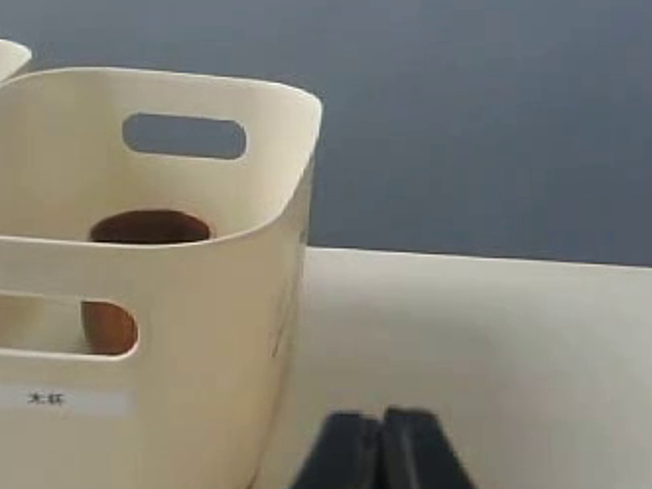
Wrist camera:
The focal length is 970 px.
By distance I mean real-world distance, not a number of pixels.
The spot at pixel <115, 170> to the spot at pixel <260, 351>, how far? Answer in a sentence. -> The direct distance between the spot at pixel <115, 170> and the spot at pixel <260, 351> works out to 22.3 cm.
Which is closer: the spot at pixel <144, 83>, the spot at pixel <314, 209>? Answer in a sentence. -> From the camera's viewpoint, the closer of the spot at pixel <144, 83> and the spot at pixel <314, 209> is the spot at pixel <144, 83>.
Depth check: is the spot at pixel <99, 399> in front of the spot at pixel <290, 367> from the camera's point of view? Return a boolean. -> True
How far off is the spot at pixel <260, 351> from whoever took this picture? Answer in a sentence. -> The spot at pixel <260, 351> sits 42.3 cm from the camera.
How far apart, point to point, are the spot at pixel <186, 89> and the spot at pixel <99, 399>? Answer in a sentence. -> The 3D distance between the spot at pixel <186, 89> and the spot at pixel <99, 399> comes to 24.5 cm.
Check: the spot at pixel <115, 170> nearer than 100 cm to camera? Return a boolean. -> True
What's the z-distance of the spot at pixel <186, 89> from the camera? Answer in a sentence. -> The camera's distance to the spot at pixel <186, 89> comes out to 58.5 cm.
